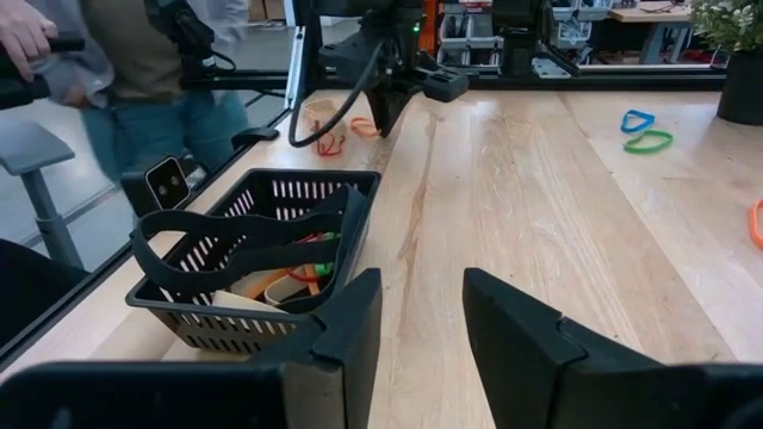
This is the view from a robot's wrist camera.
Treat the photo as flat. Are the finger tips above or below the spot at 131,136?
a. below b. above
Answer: a.
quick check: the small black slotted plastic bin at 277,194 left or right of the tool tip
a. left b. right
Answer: a.
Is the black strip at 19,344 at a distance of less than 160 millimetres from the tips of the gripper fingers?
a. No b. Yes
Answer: a.
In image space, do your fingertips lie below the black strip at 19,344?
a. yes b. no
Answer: b.
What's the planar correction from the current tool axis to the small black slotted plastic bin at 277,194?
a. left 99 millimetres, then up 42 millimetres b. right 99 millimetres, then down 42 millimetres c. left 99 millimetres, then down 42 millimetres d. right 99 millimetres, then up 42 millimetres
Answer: c.
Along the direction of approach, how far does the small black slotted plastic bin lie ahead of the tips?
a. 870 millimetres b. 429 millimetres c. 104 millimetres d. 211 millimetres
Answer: d.
